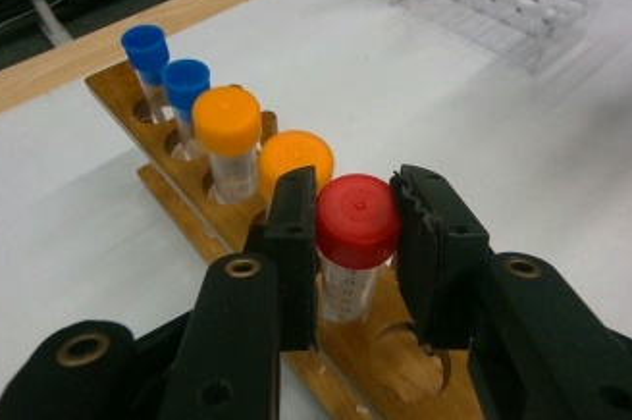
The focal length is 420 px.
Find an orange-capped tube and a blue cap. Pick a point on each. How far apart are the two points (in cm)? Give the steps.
Orange-capped tube: at (226, 106), depth ≈ 12.7 cm
Blue cap: at (185, 74), depth ≈ 14.8 cm
Offset across the image ≈ 2.5 cm
Depth offset = 14.8 − 12.7 = 2.1 cm
Distance = √(offset across the image² + depth offset²) = √(2.5² + 2.1²) = 3.3 cm
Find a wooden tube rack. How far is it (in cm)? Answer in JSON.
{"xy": [372, 376], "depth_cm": 11.7}
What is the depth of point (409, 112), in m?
0.308
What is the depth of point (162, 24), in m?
0.432
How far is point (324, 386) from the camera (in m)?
0.181
